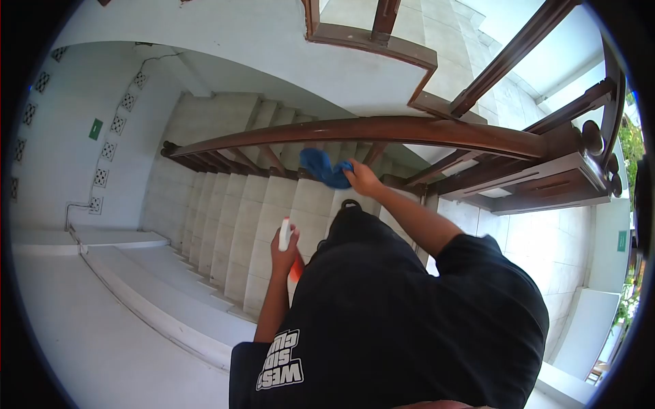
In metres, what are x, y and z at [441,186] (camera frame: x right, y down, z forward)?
(0.612, -0.116, 1.045)

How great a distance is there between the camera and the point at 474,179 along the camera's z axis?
81.1cm

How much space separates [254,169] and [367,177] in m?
1.48

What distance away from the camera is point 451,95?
1.885 ft

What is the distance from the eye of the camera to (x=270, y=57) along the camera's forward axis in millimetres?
464

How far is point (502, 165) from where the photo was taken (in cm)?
63.8

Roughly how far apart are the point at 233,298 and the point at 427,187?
1934mm

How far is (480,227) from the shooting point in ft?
3.53

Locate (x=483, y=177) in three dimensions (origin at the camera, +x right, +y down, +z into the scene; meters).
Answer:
(0.692, -0.138, 0.761)

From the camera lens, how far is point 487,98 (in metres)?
0.78

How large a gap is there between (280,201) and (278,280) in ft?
4.08

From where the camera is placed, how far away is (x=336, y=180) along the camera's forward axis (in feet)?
1.99

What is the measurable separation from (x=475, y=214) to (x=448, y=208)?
20.8 cm

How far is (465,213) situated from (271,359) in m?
1.25

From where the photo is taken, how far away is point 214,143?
1469 mm

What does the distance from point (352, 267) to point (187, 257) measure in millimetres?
2962

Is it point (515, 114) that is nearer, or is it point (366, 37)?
point (366, 37)

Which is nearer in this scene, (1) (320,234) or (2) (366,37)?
(2) (366,37)

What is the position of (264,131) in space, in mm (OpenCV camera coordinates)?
(-352, -403, 1029)

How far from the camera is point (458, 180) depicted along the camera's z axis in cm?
90.3
